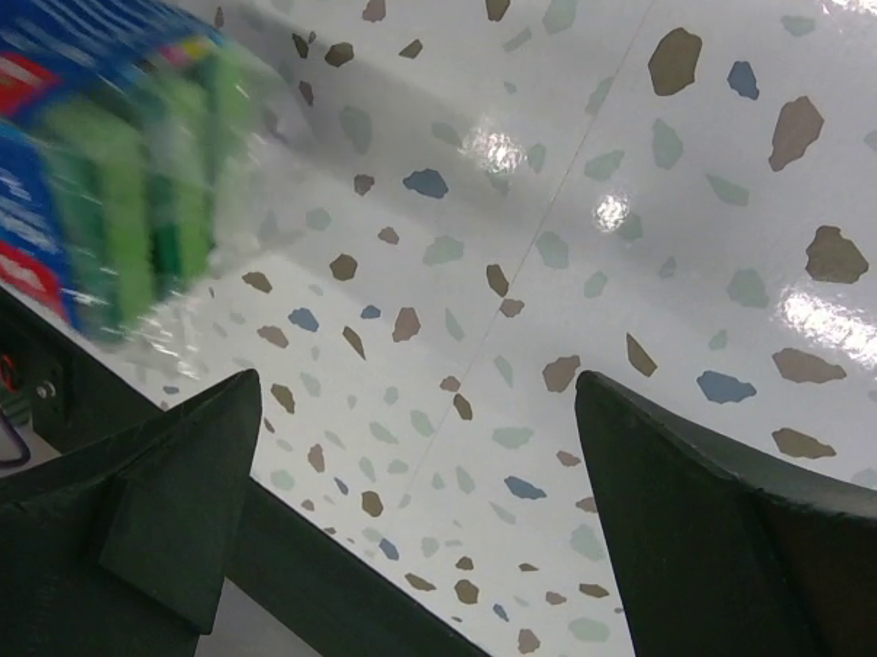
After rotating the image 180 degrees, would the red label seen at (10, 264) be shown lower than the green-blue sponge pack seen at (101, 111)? no
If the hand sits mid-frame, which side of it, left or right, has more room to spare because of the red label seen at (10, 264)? right
